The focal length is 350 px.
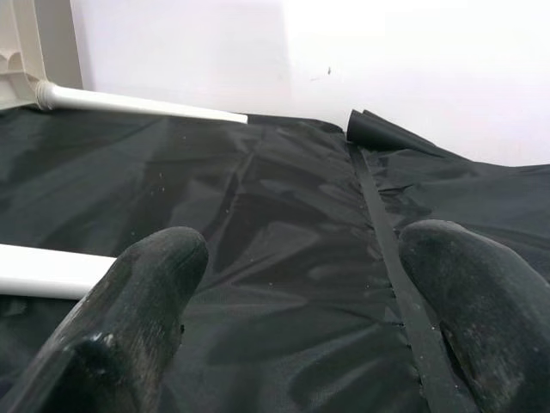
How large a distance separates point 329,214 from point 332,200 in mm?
38

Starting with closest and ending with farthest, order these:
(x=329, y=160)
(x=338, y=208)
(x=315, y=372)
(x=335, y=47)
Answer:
(x=315, y=372) → (x=338, y=208) → (x=329, y=160) → (x=335, y=47)

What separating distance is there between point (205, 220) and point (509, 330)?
9.93 inches

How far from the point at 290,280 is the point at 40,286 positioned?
0.144 m

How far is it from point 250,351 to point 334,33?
2.210 ft

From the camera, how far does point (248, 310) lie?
20.3cm

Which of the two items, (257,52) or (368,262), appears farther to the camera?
(257,52)

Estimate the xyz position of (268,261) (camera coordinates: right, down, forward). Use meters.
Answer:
(-0.004, 0.042, 0.246)

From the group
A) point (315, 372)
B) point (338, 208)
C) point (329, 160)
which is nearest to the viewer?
point (315, 372)

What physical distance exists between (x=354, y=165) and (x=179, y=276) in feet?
1.441

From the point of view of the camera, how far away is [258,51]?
28.13 inches

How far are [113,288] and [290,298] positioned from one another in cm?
15.9

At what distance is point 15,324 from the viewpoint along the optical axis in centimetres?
17.0

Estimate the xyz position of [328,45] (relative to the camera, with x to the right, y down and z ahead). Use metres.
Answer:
(0.110, -0.316, 0.701)

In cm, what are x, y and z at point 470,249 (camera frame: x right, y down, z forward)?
(4.3, 1.1, 7.5)

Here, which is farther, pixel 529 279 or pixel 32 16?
pixel 32 16

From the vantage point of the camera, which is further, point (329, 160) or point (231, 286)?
point (329, 160)

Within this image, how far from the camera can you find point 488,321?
6.7 cm

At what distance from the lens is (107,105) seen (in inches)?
25.52

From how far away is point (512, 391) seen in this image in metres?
0.062

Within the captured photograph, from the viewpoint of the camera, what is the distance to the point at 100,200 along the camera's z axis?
0.307 metres

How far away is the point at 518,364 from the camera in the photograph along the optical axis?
0.060 meters

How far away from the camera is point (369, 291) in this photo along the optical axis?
0.222m
